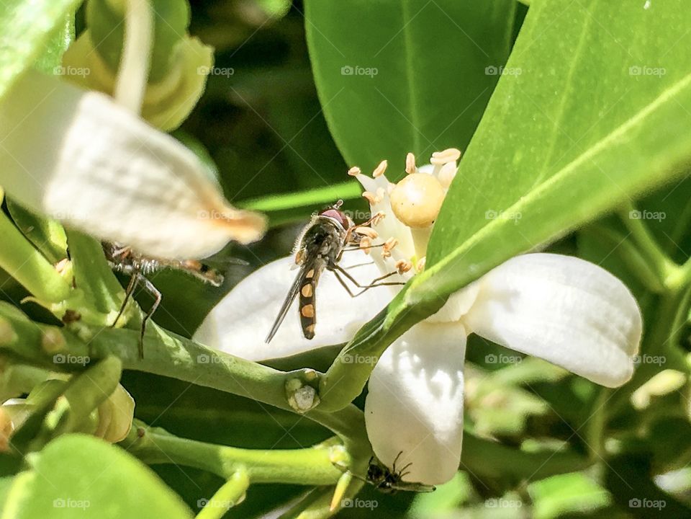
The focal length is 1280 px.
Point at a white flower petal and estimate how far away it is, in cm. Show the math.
Position in the image: (267, 300)
Edges: (195, 333), (386, 290)
Apparent size = sqrt((386 - 195)**2 + (333 - 290)**2) = 196 px
Real size ~ 1.2 cm
Depth = focal length * real size / apparent size = 1280 * 1.2 / 196 = 7.8 cm
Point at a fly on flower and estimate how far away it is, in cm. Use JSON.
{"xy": [325, 256], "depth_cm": 8.0}
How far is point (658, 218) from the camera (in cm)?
8.8
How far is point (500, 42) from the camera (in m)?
0.081
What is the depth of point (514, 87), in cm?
5.6
